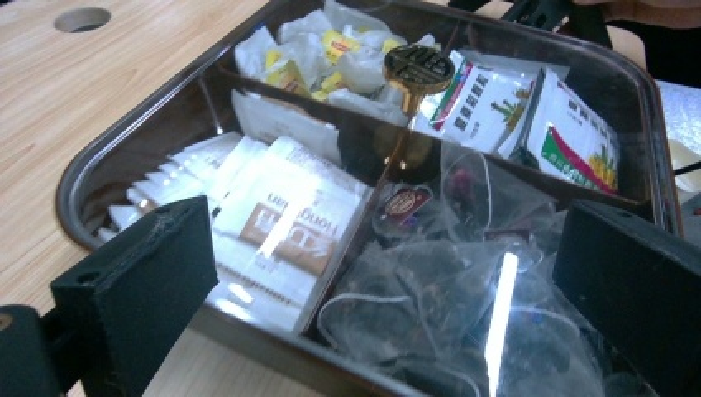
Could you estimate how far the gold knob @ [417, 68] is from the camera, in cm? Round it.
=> approximately 16 centimetres
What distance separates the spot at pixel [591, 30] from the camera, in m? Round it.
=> approximately 0.31 metres
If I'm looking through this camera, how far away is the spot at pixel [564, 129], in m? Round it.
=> approximately 0.20 metres
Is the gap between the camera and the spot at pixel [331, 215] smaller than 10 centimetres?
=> no
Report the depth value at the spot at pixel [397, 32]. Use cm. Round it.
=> approximately 28 centimetres
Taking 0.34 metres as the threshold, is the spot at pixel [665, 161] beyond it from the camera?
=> no
